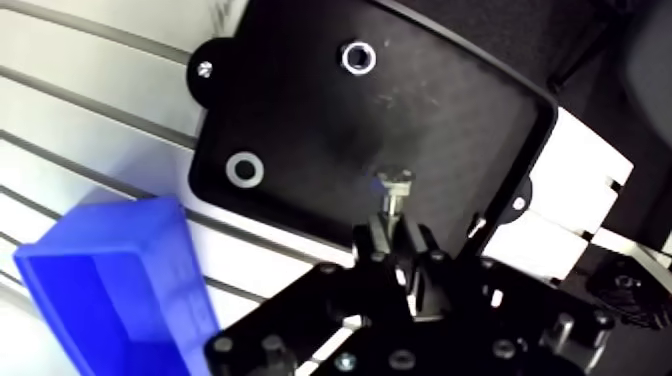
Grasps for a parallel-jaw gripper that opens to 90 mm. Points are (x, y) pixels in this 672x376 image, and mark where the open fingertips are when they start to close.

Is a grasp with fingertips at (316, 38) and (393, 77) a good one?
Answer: Yes

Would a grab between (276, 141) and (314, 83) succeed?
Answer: No

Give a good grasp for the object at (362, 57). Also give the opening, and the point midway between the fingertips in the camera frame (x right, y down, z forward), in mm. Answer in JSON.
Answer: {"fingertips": [[335, 87], [376, 28]], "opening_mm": 41, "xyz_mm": [19, -75, 206]}

